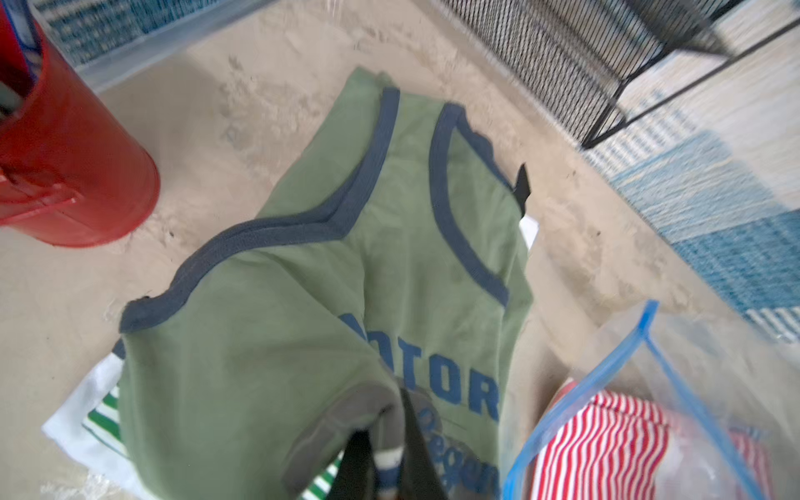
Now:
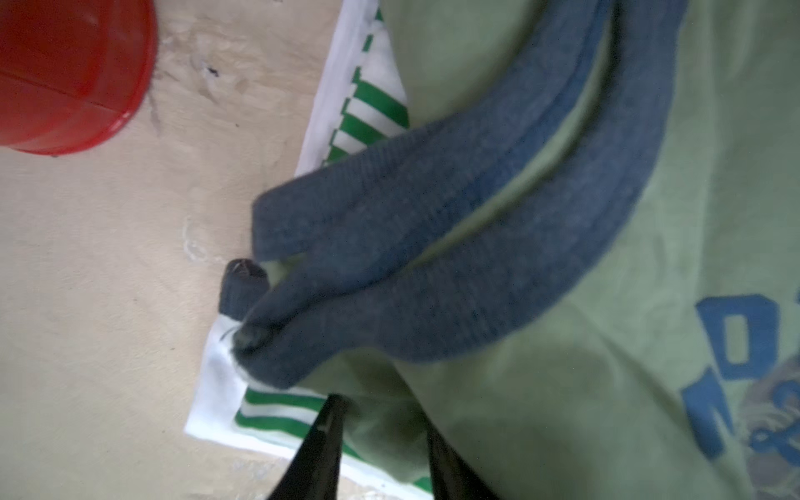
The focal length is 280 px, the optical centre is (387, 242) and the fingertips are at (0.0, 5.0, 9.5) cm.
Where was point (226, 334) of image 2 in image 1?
[108, 369]
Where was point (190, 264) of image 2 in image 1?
[102, 324]
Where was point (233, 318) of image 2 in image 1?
[119, 357]
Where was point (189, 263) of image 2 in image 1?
[101, 323]
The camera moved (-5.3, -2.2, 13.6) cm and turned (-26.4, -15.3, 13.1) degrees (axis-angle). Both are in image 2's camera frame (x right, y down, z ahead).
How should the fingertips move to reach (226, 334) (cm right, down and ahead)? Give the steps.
Same point in image 1: (108, 369)
Lens distortion: small
Corrected for the turn = (108, 369) rotated by (26.4, 15.3, -13.1) degrees = (260, 260)
Parallax in y = 260 - 334 = -74 px
Pixels from centre = 260 - 242 = 18 px
Depth = (focal length × move down - pixels from centre × move ahead) / parallax = (280 × (-2.2) - 18 × 13.6) / (-74) = (-616 - 244.8) / (-74) = -860.8 / (-74) = 11.6 cm
Right of the camera ≈ -6.7 cm
Down from the camera ≈ 3.6 cm
Offset = (right, down, depth) - fingertips = (-6.7, 3.6, 11.6) - (0.0, 5.0, 9.5) = (-6.7, -1.4, 2.1) cm
Between the fingers? no
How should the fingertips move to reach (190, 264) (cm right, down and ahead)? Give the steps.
Same point in image 1: (102, 324)
Lens distortion: small, but non-square pixels can throw off triangulation
Depth by eye ≈ 11.7 cm
Right of the camera = (x - centre x) × depth / focal length = (190 - 387) × 11.7 / 280 = -8.2 cm
Down from the camera = (y - centre y) × depth / focal length = (264 - 242) × 11.7 / 280 = 0.9 cm
Offset = (right, down, depth) - fingertips = (-8.2, 0.9, 11.7) - (0.0, 5.0, 9.5) = (-8.2, -4.1, 2.2) cm
Between the fingers? no
